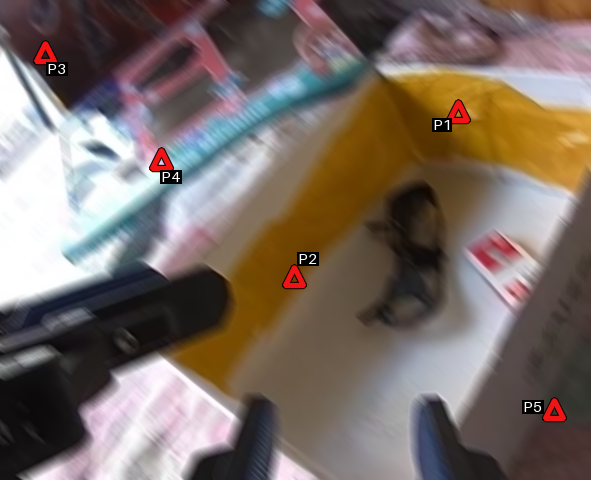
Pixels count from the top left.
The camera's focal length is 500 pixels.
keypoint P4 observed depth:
64.8 centimetres.
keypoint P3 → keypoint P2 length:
64.3 centimetres.
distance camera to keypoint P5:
26.6 centimetres.
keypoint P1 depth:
39.4 centimetres.
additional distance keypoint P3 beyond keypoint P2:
31.9 centimetres.
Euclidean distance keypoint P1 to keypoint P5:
25.2 centimetres.
